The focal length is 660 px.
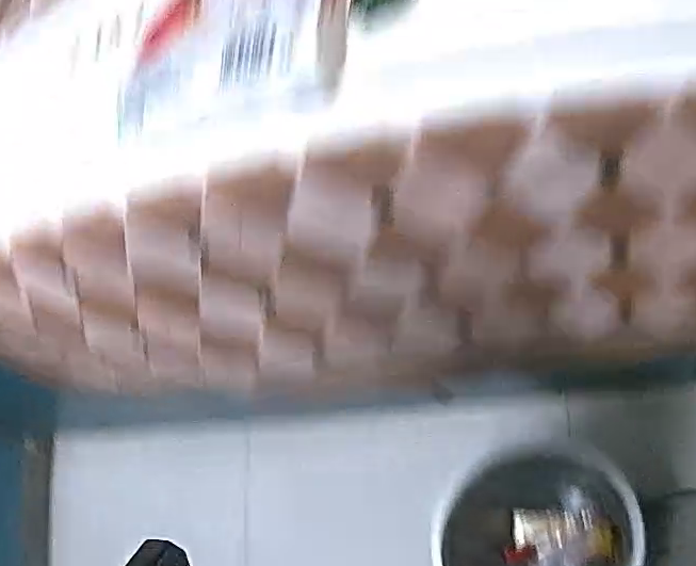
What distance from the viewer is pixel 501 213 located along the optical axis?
35.4 cm

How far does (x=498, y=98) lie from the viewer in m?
0.30

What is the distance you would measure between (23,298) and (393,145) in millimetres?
342

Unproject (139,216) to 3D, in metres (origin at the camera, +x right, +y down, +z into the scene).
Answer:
(-0.127, -0.041, 0.387)

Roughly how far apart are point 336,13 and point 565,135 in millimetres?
160

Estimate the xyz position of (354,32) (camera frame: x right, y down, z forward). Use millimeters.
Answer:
(0, -141, 357)

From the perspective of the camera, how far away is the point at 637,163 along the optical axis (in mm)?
306

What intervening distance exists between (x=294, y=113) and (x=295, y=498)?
0.86 meters

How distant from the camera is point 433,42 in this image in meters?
0.33

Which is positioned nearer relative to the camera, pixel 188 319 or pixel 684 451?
pixel 188 319

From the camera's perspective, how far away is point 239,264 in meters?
0.42

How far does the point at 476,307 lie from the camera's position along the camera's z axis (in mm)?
450

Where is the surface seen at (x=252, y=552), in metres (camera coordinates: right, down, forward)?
(-0.179, 0.459, 1.078)

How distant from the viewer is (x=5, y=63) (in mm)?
585

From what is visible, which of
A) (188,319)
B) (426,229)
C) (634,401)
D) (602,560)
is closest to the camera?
(426,229)

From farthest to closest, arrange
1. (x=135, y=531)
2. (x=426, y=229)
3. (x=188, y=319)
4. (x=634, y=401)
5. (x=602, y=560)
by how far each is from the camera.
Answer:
(x=135, y=531) > (x=634, y=401) > (x=602, y=560) > (x=188, y=319) > (x=426, y=229)

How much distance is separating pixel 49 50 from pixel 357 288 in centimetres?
37.4

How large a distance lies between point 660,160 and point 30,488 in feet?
4.69

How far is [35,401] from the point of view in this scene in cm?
103.8

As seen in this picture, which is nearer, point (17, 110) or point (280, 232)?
point (280, 232)

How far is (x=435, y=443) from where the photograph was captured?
1003mm

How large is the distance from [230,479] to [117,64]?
2.804 ft

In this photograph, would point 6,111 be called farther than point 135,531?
No
